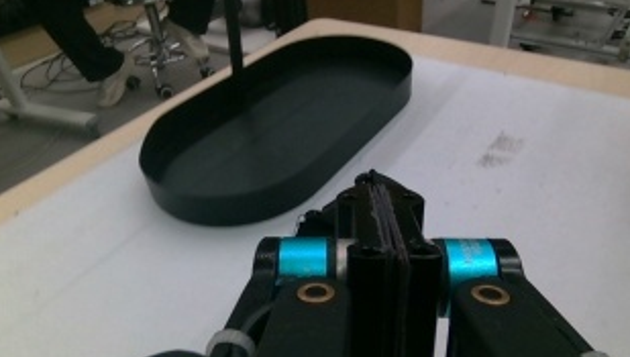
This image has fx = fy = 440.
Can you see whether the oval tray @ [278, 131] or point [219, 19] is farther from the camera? Point [219, 19]
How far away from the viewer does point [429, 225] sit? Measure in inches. Approx. 11.7 in
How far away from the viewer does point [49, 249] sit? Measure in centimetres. Approx. 30.8 cm
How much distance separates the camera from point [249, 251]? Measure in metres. Approx. 0.291 m
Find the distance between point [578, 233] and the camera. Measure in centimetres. Approx. 28.2 cm
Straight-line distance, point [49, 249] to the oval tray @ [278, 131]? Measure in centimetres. Approx. 20.2 cm
